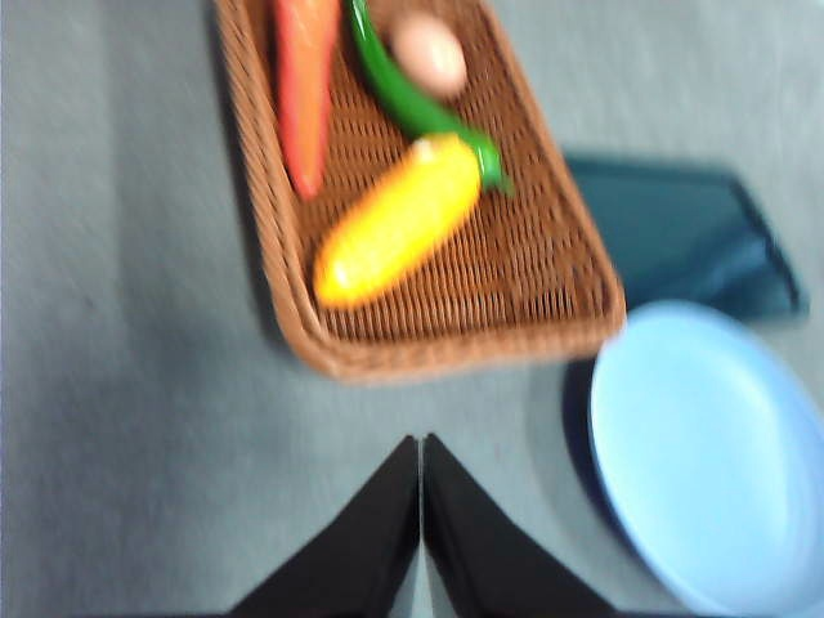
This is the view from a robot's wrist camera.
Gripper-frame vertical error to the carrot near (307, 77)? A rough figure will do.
8 centimeters up

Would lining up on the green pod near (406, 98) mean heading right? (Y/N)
N

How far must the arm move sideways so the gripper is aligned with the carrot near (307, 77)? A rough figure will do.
7 centimeters to the left

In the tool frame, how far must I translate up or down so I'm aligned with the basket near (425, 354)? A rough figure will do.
4 centimeters down

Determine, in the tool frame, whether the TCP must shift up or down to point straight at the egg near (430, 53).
up

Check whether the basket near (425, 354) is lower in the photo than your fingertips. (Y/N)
N

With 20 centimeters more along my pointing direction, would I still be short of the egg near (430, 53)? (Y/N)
Y

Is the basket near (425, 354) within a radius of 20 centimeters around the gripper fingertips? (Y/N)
Y

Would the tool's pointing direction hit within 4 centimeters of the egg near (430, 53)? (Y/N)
N

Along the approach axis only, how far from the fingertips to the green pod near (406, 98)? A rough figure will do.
30 centimeters

